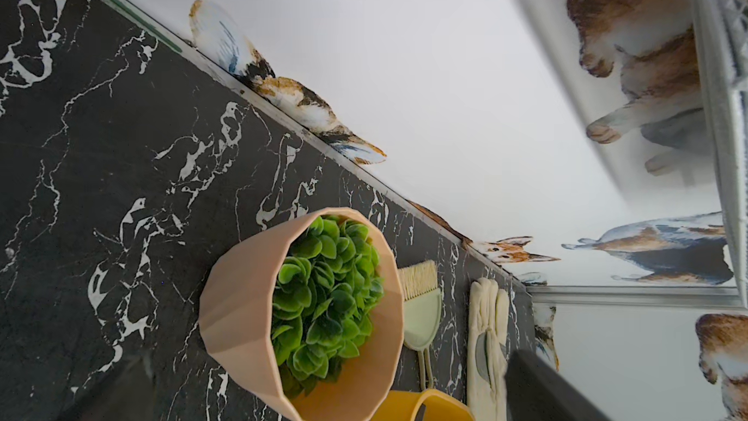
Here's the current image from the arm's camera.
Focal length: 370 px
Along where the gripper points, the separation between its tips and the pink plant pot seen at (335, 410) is 4 in.
